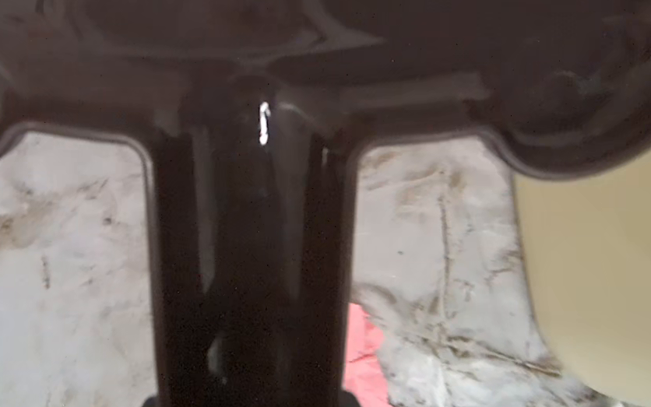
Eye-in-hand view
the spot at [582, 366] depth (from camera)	34 cm
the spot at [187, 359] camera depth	8 cm
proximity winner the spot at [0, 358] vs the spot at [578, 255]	the spot at [0, 358]
